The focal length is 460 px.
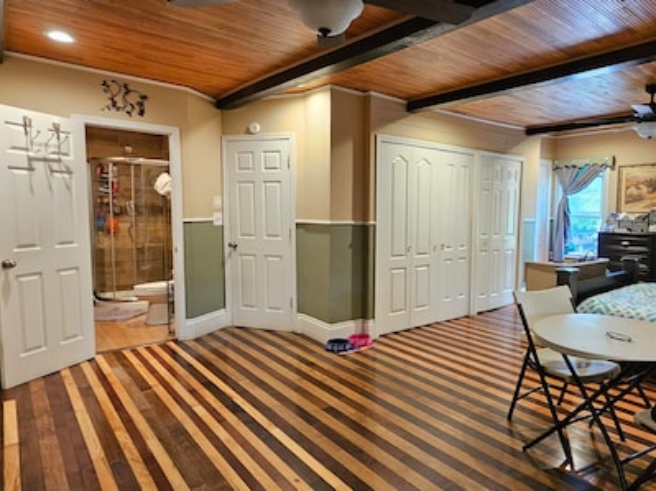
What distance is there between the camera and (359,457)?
95.6 inches

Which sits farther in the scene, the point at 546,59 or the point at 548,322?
the point at 546,59

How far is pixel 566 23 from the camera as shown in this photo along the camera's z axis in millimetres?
2556

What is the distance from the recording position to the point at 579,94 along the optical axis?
403 cm

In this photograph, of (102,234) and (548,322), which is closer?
(548,322)

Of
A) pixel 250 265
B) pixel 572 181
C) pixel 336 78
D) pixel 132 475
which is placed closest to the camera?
pixel 132 475

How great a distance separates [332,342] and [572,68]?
2950mm

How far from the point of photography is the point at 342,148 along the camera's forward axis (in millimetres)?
4290

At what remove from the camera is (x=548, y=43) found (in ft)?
9.43

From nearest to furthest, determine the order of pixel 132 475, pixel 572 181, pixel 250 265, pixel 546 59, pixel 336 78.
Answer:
pixel 132 475 < pixel 546 59 < pixel 336 78 < pixel 250 265 < pixel 572 181

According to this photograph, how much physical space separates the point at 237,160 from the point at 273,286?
4.30 ft

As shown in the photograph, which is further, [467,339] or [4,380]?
[467,339]

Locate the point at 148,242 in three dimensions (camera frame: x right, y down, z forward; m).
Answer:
(-2.45, -0.05, 6.91)

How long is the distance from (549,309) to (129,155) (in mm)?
5647

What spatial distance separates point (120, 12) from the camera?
9.13 ft

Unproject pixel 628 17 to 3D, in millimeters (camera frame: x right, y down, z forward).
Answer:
(1706, -1300, 2428)

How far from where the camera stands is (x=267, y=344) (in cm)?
441

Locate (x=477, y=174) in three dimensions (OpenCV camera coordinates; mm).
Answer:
(1756, -827, 5236)

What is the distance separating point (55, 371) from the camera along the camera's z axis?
3815 millimetres

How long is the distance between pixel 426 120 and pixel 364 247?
150 cm

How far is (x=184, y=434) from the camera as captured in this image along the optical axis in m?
2.77

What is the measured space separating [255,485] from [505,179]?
4.60m

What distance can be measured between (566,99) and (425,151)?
1463 mm
